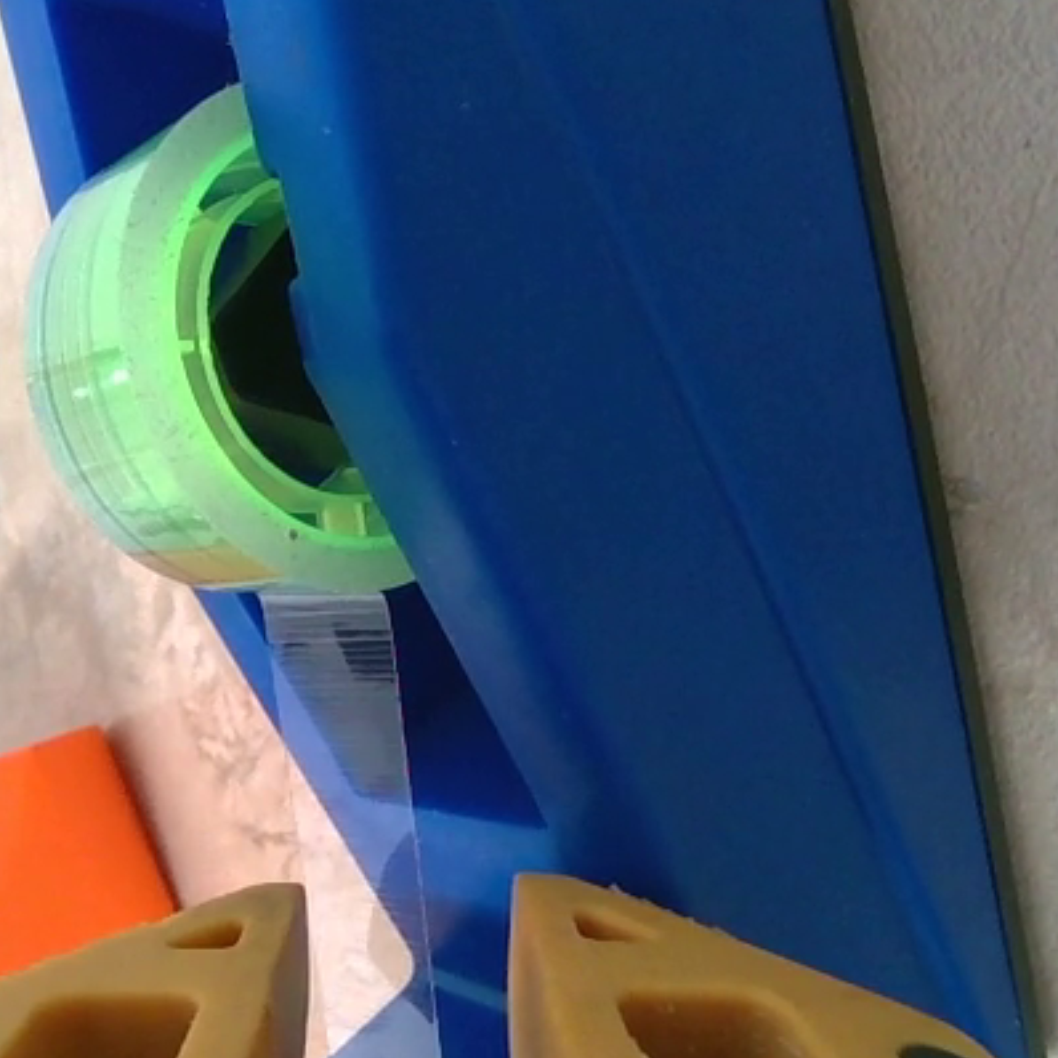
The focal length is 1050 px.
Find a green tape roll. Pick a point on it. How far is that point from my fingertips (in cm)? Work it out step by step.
Where the fingertips would meet: pixel (413, 926), depth ≈ 9.4 cm
Green tape roll: pixel (219, 487), depth ≈ 7.9 cm
Ahead = object depth − fingertip depth = 7.9 − 9.4 = -1.5 cm
Right of the fingertips ≈ -1.5 cm
Down from the fingertips ≈ -3.9 cm
Total distance = √(ahead² + right² + down²) = √((-1.5)² + (-1.5)² + (-3.9)²) = 4.4 cm
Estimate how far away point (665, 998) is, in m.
0.071
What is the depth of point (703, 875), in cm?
8.6
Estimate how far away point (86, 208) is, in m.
0.083
